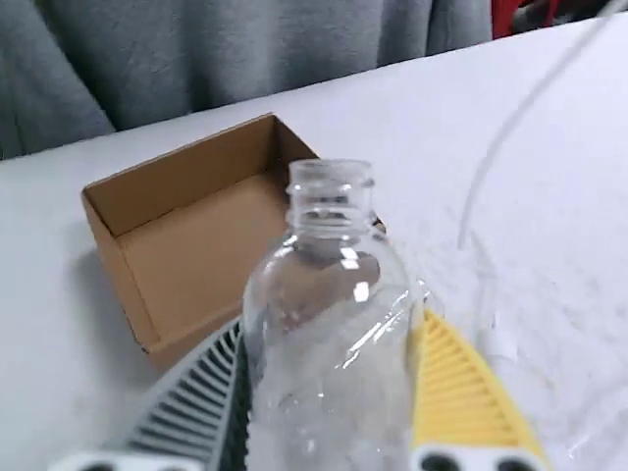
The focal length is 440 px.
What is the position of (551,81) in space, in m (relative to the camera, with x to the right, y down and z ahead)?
(0.257, -0.169, 0.485)

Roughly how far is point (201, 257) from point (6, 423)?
163 millimetres

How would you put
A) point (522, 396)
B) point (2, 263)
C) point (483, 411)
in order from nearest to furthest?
point (483, 411) → point (522, 396) → point (2, 263)

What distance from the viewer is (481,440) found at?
0.320 ft

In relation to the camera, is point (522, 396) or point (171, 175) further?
point (171, 175)

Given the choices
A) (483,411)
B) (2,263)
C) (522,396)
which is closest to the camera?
(483,411)

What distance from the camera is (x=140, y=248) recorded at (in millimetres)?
372

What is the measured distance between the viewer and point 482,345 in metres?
0.28

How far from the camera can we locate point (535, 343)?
0.924 ft

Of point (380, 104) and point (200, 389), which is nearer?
point (200, 389)

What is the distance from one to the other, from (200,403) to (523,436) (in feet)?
0.25

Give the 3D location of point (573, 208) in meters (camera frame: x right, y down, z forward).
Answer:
(0.202, -0.023, 0.350)

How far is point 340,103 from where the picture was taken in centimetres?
48.6

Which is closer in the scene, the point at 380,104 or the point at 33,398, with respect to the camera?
the point at 33,398

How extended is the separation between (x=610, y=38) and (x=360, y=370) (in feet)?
2.00

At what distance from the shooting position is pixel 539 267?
0.32 meters

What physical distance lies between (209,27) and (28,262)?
290mm

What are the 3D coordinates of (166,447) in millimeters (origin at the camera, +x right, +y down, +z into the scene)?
(-33, 47, 99)

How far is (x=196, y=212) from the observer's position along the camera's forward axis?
1.290 feet

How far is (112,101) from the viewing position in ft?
1.65

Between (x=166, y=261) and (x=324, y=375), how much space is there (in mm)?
261

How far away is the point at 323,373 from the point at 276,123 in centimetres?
30.2

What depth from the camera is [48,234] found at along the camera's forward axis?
0.38 meters
